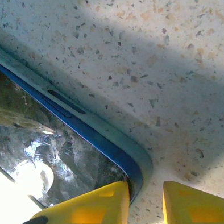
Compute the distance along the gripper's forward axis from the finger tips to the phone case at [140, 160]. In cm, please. Still 1.0 cm.
